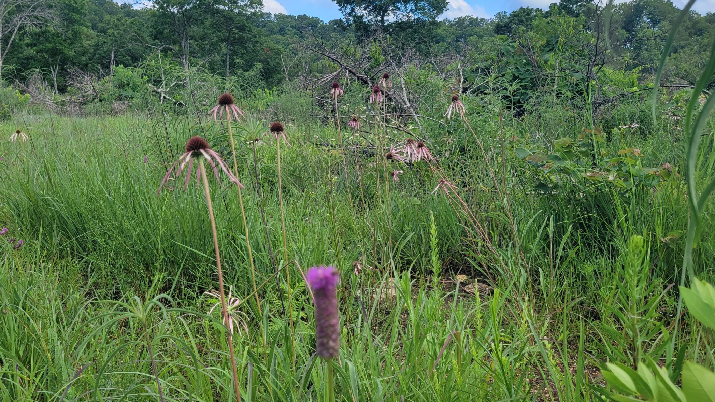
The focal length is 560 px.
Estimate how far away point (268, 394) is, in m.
1.456
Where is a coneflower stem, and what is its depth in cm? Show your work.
Pixel: (285, 254)
Edge pixels: (274, 135), (294, 363)
Apparent size = sqrt((294 - 274)^2 + (363 - 135)^2) = 229 px
Physical size ≈ 57.0 cm
Distance = focal length * physical size / apparent size = 560 * 57.0 / 229 = 139.4 cm
